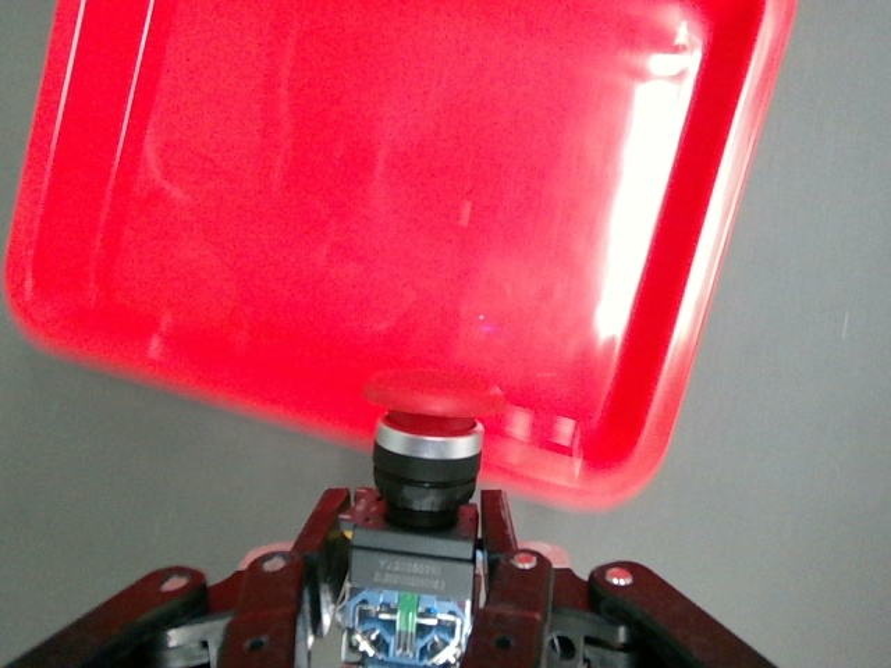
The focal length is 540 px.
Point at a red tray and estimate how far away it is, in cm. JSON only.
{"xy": [348, 208], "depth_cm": 27.8}
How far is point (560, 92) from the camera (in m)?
0.266
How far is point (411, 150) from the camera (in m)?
0.274
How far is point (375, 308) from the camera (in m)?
0.279
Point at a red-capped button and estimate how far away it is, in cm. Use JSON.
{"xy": [425, 441], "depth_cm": 13.1}
